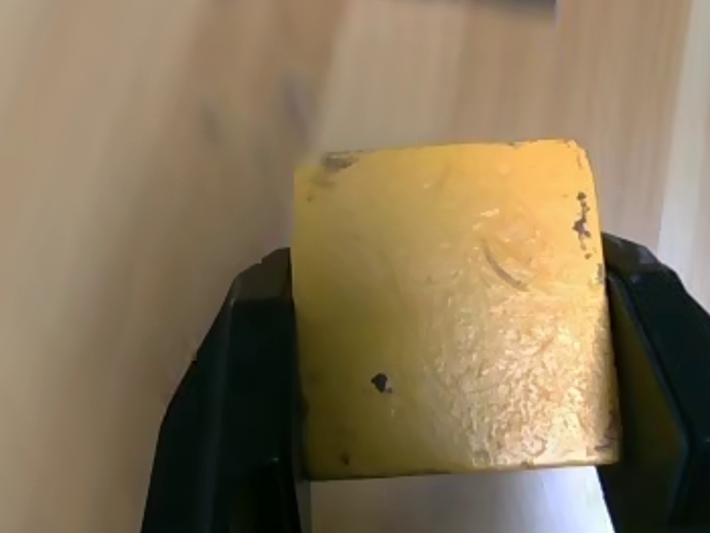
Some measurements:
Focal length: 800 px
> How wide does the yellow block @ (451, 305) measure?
4.1 cm
